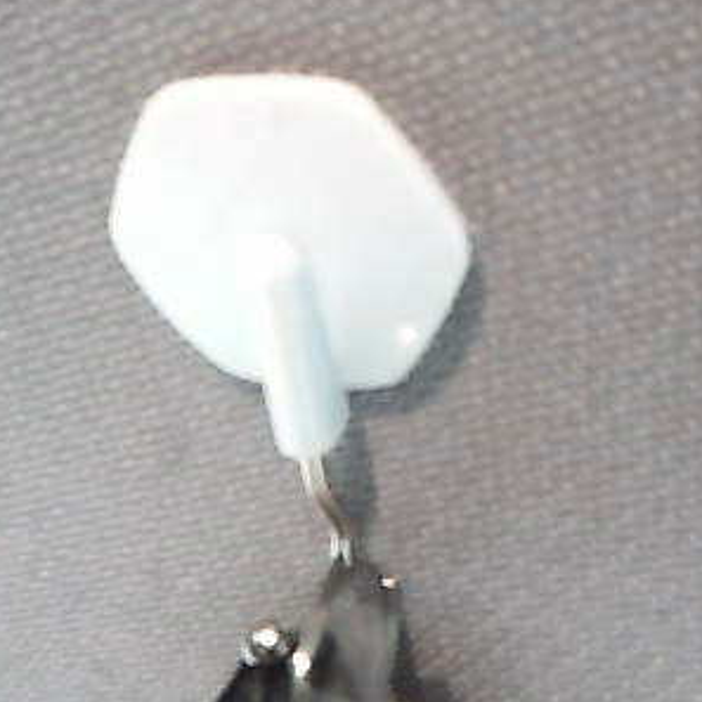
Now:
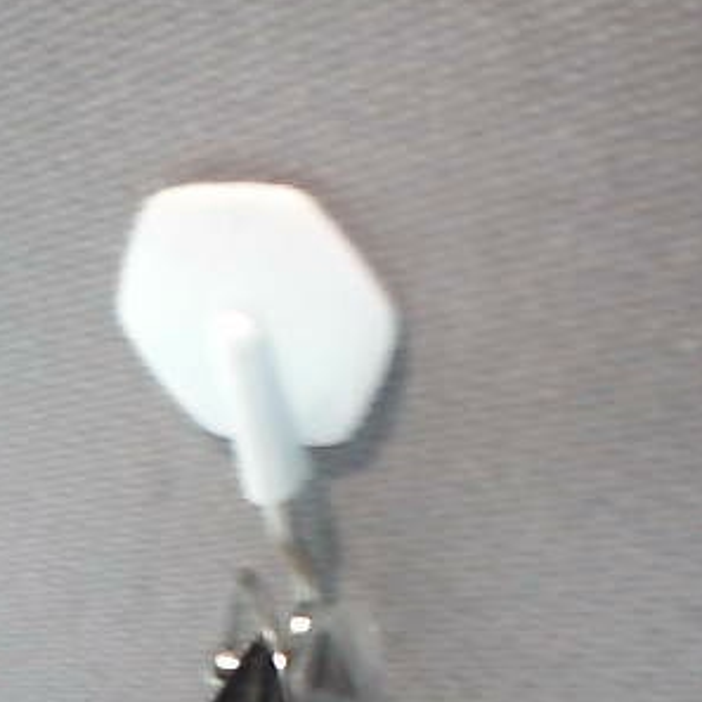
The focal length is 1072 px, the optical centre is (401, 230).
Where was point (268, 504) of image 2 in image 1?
[306, 461]
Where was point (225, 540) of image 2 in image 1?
[255, 507]
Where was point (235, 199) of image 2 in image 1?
[261, 94]
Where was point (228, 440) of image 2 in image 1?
[257, 387]
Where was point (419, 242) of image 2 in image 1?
[500, 129]
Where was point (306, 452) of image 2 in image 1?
[354, 398]
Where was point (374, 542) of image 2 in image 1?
[439, 495]
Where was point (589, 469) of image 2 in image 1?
out of view
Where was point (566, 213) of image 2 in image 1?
[695, 76]
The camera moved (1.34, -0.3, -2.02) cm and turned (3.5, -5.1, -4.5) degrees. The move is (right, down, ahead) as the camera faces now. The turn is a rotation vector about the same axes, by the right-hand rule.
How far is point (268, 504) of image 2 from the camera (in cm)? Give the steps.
Match in image 1: (306, 461)
Lens distortion: small
With the camera's turn undone = (306, 461) rotated by (-3.5, 5.1, 4.5) degrees = (380, 525)
Shift in x = 380 − 268 = 112 px
Pixels from centre = 380 − 401 = -21 px
Depth = (focal length × move right − pixels from centre × move ahead) / shift = (1072 × 1.34 − (-21) × (-2.02)) / 112 = (1436.48 − 42.42) / 112 = 1394.06 / 112 = 12.4 cm
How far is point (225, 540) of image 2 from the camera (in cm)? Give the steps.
Match in image 1: (255, 507)
Lens distortion: small
With the camera's turn undone = (255, 507) rotated by (-3.5, 5.1, 4.5) degrees = (326, 566)
Shift in x = 326 − 225 = 101 px
Pixels from centre = 326 − 401 = -75 px
Depth = (focal length × move right − pixels from centre × move ahead) / shift = (1072 × 1.34 − (-75) × (-2.02)) / 101 = (1436.48 − 151.5) / 101 = 1284.98 / 101 = 12.7 cm
